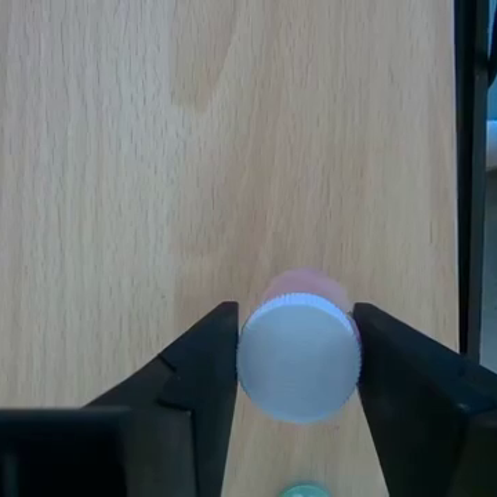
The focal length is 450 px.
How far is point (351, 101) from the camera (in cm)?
16.6
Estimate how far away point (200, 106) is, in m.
0.164
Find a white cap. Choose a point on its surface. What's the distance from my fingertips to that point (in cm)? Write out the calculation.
Where the fingertips would meet: at (296, 330), depth ≈ 11.0 cm
White cap: at (298, 356), depth ≈ 9.5 cm
Ahead = object depth - fingertip depth = 9.5 - 11.0 = -1.5 cm
Right of the fingertips ≈ -0.1 cm
Down from the fingertips ≈ 0.3 cm
Total distance = √(ahead² + right² + down²) = √((-1.5)² + (-0.1)² + 0.3²) = 1.5 cm
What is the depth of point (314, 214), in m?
0.165
